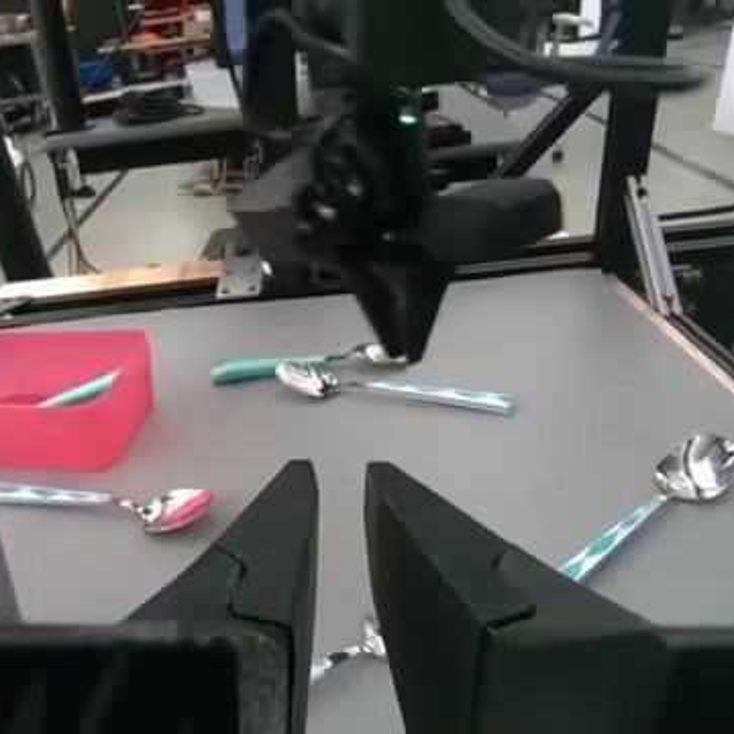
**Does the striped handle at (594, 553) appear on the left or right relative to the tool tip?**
right

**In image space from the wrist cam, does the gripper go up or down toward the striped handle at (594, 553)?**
down

